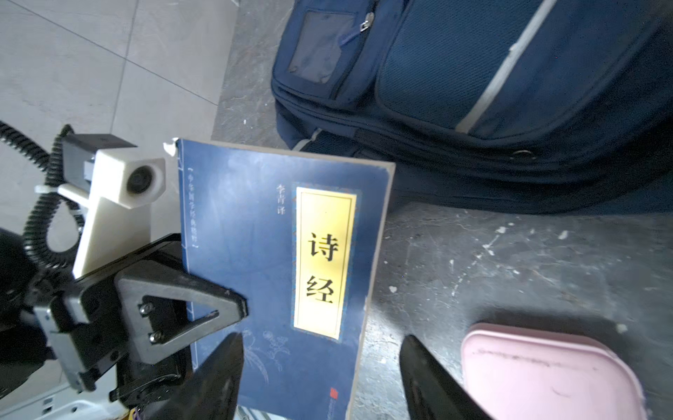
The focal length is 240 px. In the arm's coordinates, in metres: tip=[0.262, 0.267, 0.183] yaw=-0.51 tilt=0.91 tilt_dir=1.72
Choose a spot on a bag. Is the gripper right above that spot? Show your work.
Bag: at (512, 99)
Going straight down, the gripper lands at: (432, 295)
Error right in the image ≈ 0.079 m
Error up in the image ≈ 0.133 m
Image right, in the arm's axes = (cos(yaw), sin(yaw)) = (cos(-0.51), sin(-0.51)) = (0.873, -0.488)
Image up, in the arm's axes = (-sin(yaw), cos(yaw)) = (0.488, 0.873)
Move = error right * image right + error up * image up = 0.079 * (0.873, -0.488) + 0.133 * (0.488, 0.873) = (0.134, 0.078) m
New position = tip + move = (0.262, 0.267) + (0.134, 0.078) = (0.396, 0.345) m
Distance to move = sqrt(0.134^2 + 0.078^2) = 0.155 m
Lined up (within 0.02 m)? 0.155 >= 0.02, so no
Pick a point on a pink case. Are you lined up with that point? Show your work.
Pink case: at (534, 373)
Going straight down, the gripper lands at: (432, 295)
Error right in the image ≈ 0.067 m
Error up in the image ≈ -0.039 m
Image right, in the arm's axes = (cos(yaw), sin(yaw)) = (cos(-0.51), sin(-0.51)) = (0.873, -0.488)
Image up, in the arm's axes = (-sin(yaw), cos(yaw)) = (0.488, 0.873)
Move = error right * image right + error up * image up = 0.067 * (0.873, -0.488) + (-0.039) * (0.488, 0.873) = (0.039, -0.067) m
New position = tip + move = (0.262, 0.267) + (0.039, -0.067) = (0.301, 0.200) m
Distance to move = sqrt(0.039^2 + (-0.067)^2) = 0.078 m
Lined up (within 0.02 m)? 0.078 >= 0.02, so no
